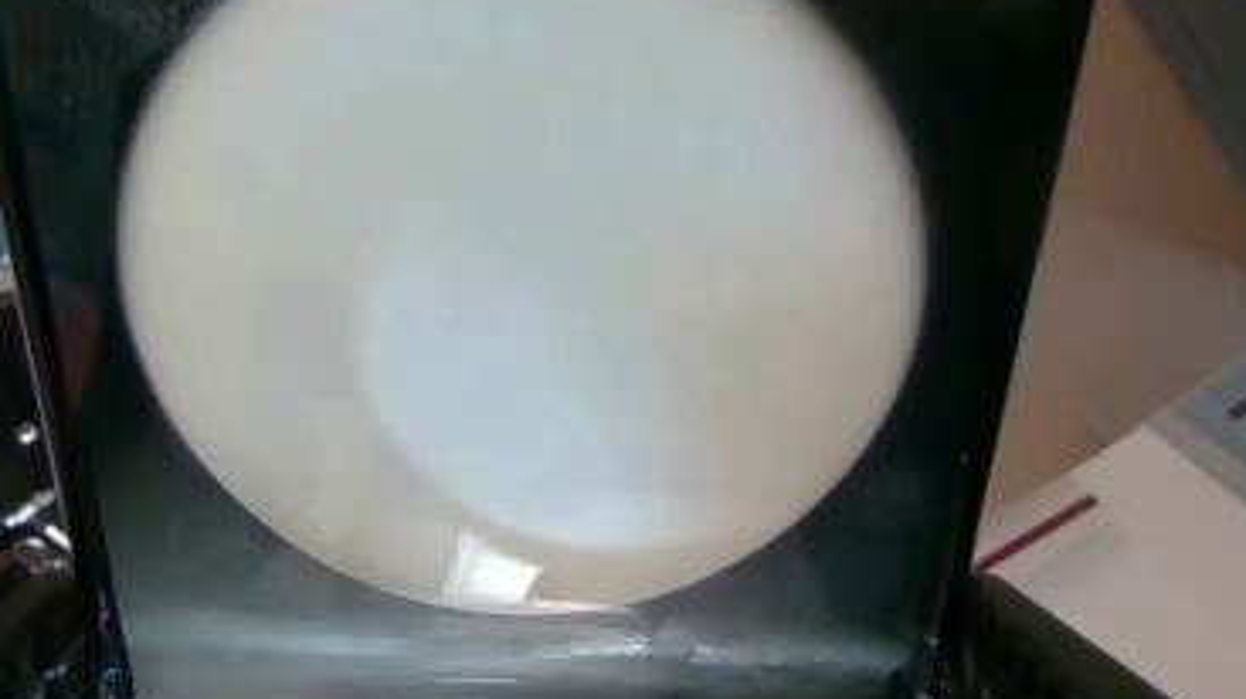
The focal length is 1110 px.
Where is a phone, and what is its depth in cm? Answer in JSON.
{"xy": [517, 310], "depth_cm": 7.7}
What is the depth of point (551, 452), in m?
0.081
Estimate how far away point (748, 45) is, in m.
0.071
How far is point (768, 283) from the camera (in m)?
0.077
